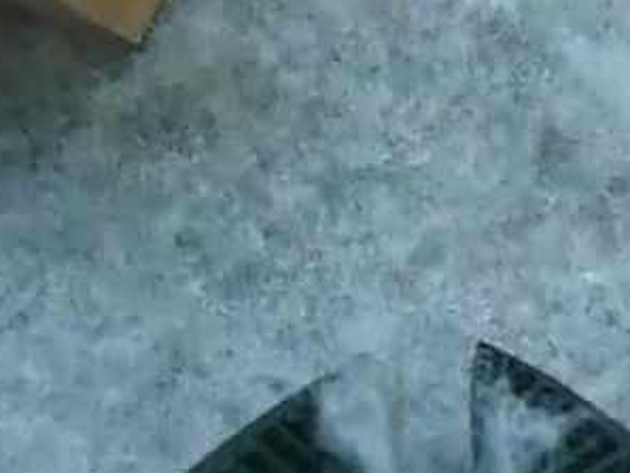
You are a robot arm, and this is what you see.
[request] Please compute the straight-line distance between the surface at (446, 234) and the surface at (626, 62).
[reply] approx 3.5 centimeters
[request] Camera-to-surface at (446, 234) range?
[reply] Looks like 13.6 centimeters.
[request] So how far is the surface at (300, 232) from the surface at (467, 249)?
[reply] 2.5 centimeters or so.
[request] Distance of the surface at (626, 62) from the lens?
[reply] The depth is 13.1 centimeters.
